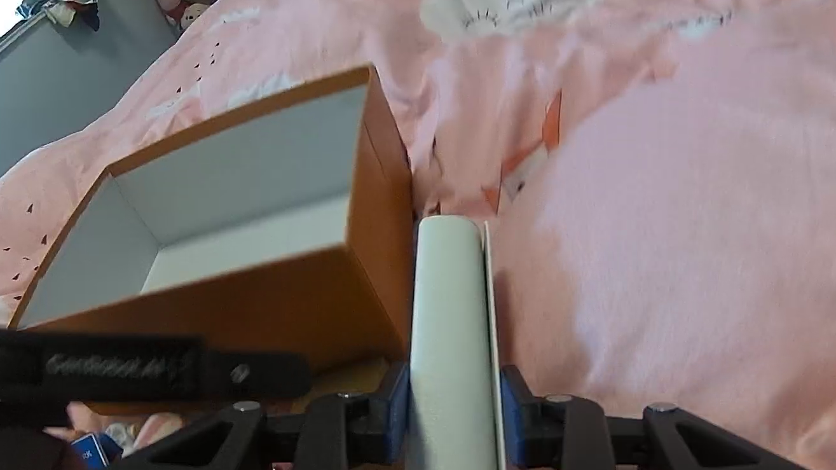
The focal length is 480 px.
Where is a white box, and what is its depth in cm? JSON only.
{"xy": [452, 342], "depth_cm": 13.5}
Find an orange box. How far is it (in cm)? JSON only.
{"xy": [222, 278], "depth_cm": 20.9}
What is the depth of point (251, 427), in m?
0.08
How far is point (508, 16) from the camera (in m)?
0.53
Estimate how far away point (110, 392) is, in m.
0.14
